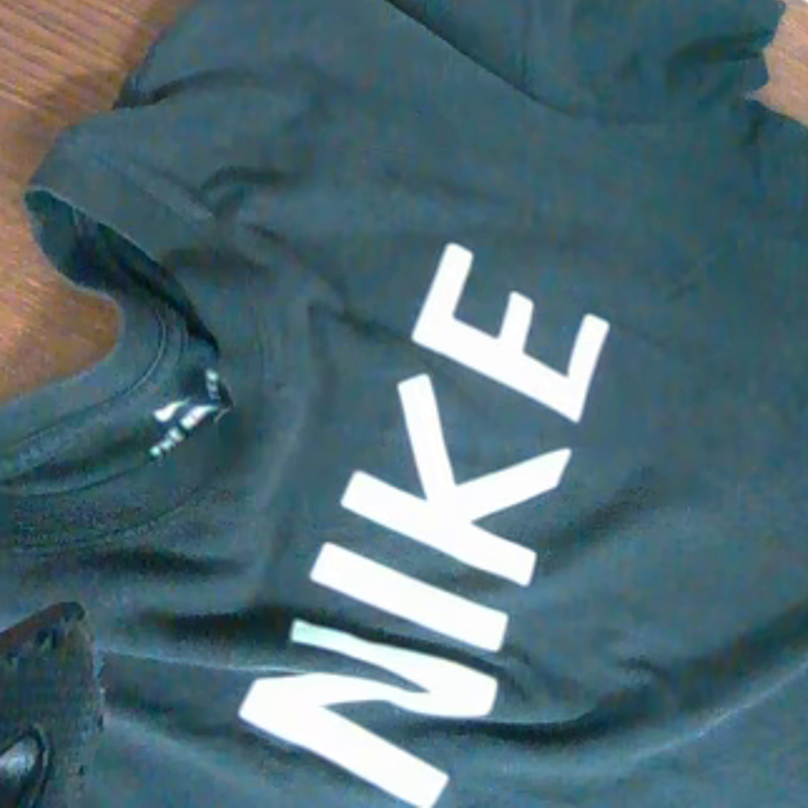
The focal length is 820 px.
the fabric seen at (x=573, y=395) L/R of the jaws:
right
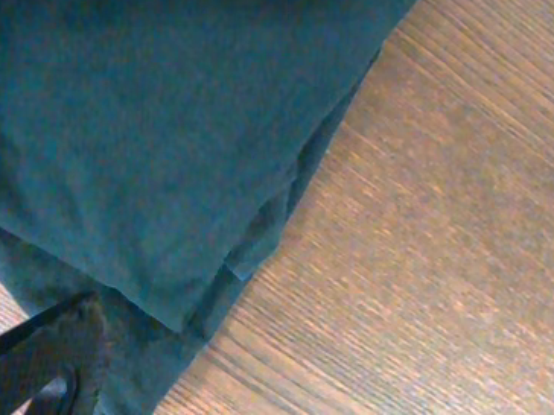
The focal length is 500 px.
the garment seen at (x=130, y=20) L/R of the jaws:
left
